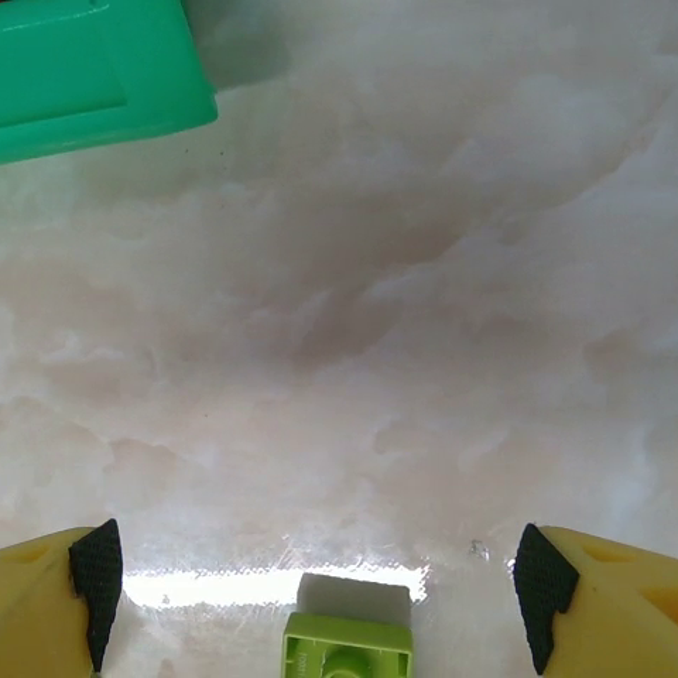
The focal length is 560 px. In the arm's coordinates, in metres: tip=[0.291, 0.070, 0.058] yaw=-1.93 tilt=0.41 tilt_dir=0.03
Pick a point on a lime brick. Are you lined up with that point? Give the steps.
Lime brick: pixel (348, 647)
Spot straight below the gripper: (346, 467)
Error right in the image ~ 0.002 m
Error up in the image ~ -0.044 m
Image right, in the arm's axes = (cos(yaw), sin(yaw)) = (cos(-1.93), sin(-1.93)) = (-0.352, -0.936)
Image up, in the arm's axes = (-sin(yaw), cos(yaw)) = (0.936, -0.352)
Move = error right * image right + error up * image up = 0.002 * (-0.352, -0.936) + (-0.044) * (0.936, -0.352) = (-0.042, 0.014) m
Target = tip + move = (0.291, 0.070) + (-0.042, 0.014) = (0.249, 0.084) m
Distance to move = sqrt((-0.042)**2 + 0.014**2) = 0.044 m
Lined up (within 0.02 m)? 0.044 >= 0.02, so no
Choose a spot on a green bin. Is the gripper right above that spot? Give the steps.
Green bin: pixel (16, 85)
Spot straight below the gripper: (346, 467)
Error right in the image ~ -0.059 m
Error up in the image ~ 0.084 m
Image right, in the arm's axes = (cos(yaw), sin(yaw)) = (cos(-1.93), sin(-1.93)) = (-0.352, -0.936)
Image up, in the arm's axes = (-sin(yaw), cos(yaw)) = (0.936, -0.352)
Move = error right * image right + error up * image up = -0.059 * (-0.352, -0.936) + 0.084 * (0.936, -0.352) = (0.099, 0.026) m
Target = tip + move = (0.291, 0.070) + (0.099, 0.026) = (0.390, 0.096) m
Distance to move = sqrt(0.099**2 + 0.026**2) = 0.102 m
Lined up (within 0.02 m)? 0.102 >= 0.02, so no
